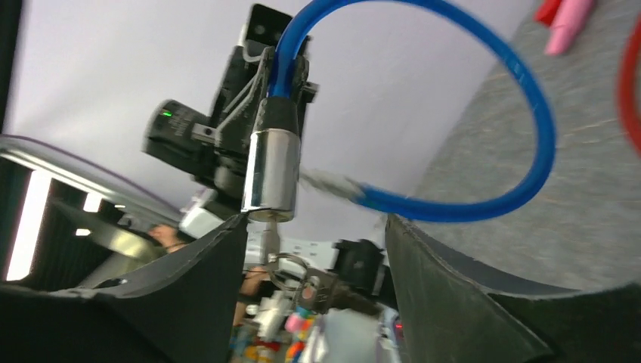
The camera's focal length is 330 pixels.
1. Depth reading at the spot at (282, 65)?
172 millimetres
2. Which object, the spot at (429, 134) or the spot at (252, 200), has more distance to the camera?
the spot at (429, 134)
3. depth from camera for the spot at (131, 110)
751 millimetres
4. how much farther is the spot at (23, 141) compared to the spot at (577, 255)
458 millimetres
